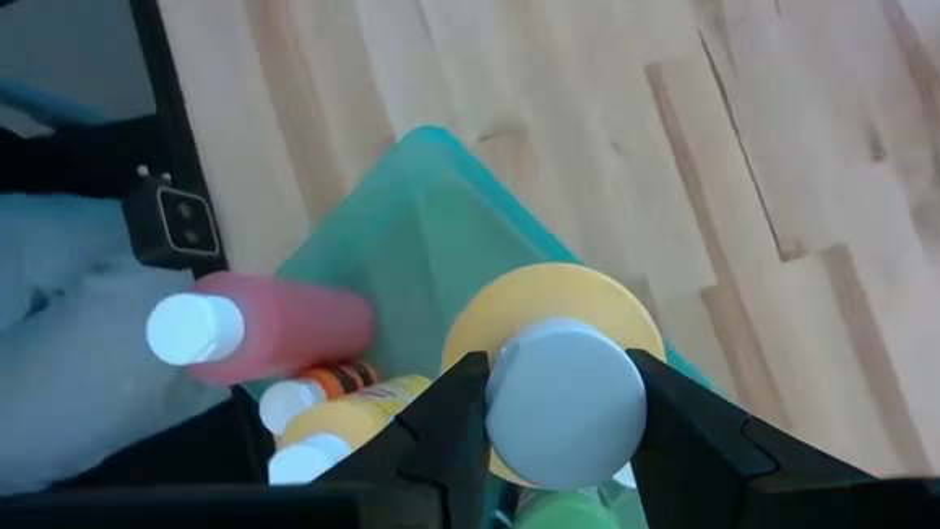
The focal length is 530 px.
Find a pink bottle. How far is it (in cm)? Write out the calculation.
Position in the image: (250, 326)
Endpoints: (251, 276), (270, 375)
Size in the image = √((270 - 251)² + (375 - 276)²) = 101 px
Real size ≈ 4.5 cm
Distance = focal length · real size / size in the image = 530 · 4.5 / 101 = 23.6 cm
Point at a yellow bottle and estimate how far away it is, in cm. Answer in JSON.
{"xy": [333, 429], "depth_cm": 21.7}
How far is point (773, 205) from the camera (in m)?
0.347
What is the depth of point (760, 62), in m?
0.354
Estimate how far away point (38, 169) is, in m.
0.664
